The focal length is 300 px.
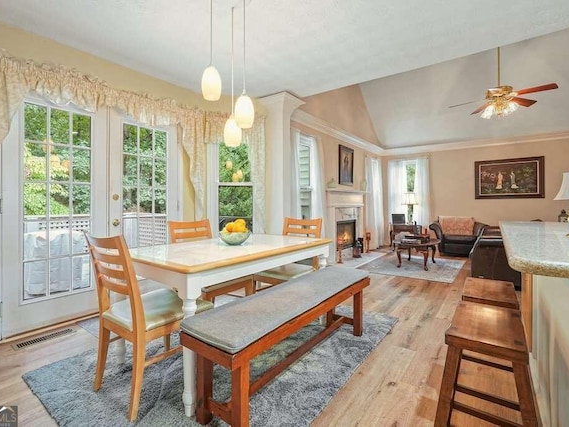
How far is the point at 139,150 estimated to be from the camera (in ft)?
10.4

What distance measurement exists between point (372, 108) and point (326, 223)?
3.43 meters

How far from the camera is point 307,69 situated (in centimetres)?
326

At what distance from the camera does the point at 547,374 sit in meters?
1.47

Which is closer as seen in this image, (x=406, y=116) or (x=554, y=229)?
(x=554, y=229)

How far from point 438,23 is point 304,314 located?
2534mm

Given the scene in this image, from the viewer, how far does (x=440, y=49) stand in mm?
2885

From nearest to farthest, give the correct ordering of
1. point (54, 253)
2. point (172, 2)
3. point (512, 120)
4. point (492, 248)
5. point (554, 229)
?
point (554, 229)
point (172, 2)
point (54, 253)
point (492, 248)
point (512, 120)

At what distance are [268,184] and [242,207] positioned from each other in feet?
1.57

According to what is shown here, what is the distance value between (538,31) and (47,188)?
14.6ft

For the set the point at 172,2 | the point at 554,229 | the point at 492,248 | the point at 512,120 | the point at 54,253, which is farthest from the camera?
the point at 512,120

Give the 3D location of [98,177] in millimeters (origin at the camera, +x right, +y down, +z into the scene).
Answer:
(-1810, -350, 2810)

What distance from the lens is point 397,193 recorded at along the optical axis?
798 cm

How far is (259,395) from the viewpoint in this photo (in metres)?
1.66

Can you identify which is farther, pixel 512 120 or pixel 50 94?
pixel 512 120

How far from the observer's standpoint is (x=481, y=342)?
1.19m

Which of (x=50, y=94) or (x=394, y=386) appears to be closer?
(x=394, y=386)

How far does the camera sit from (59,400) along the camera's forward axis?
156 cm

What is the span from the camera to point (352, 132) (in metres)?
6.47

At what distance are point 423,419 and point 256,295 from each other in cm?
107

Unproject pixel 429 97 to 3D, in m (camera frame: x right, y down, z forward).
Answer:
(3.09, -2.48, 6.44)

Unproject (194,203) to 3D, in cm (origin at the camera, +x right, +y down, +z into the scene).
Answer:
(-112, -12, 364)

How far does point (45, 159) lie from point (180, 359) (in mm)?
2068
